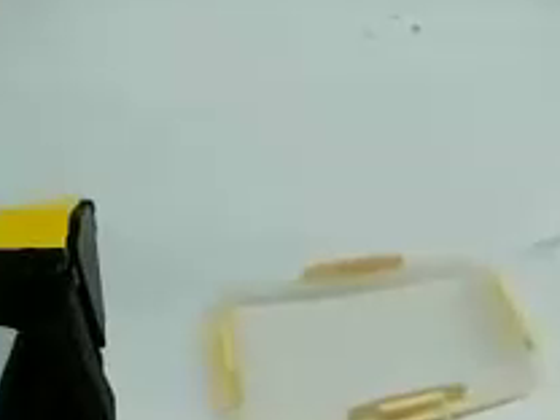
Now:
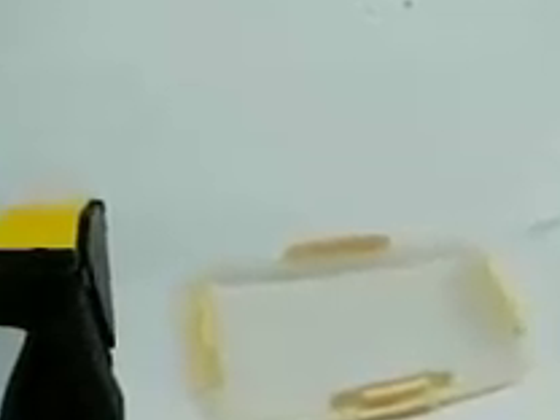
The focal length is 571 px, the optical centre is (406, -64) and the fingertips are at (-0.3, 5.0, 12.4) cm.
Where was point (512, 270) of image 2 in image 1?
[521, 286]
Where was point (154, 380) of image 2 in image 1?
[178, 402]
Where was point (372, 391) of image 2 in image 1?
[388, 405]
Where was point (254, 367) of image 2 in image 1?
[273, 384]
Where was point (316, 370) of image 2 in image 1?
[333, 386]
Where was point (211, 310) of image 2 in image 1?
[232, 333]
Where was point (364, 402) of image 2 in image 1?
[380, 415]
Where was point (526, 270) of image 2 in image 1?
[534, 286]
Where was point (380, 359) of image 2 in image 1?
[394, 374]
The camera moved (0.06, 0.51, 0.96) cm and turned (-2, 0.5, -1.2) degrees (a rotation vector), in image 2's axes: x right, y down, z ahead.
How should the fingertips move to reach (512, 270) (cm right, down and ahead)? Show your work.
Match in image 1: (521, 286)
Lens distortion: too large to triangulate
Depth: about 31.3 cm
Right of the camera: about 6.8 cm
Down from the camera: about 21.2 cm
Offset = (right, down, depth) - fingertips = (6.8, 21.2, 31.3) - (-0.3, 5.0, 12.4) = (7.1, 16.2, 18.9) cm
Would closing now pinch that exact spot? no
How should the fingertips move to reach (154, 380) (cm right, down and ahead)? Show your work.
Match in image 1: (178, 402)
Lens distortion: too large to triangulate
Depth: about 19.7 cm
Right of the camera: about -12.5 cm
Down from the camera: about 22.0 cm
Offset = (right, down, depth) - fingertips = (-12.5, 22.0, 19.7) - (-0.3, 5.0, 12.4) = (-12.2, 17.0, 7.3) cm
Would closing now pinch that exact spot? no
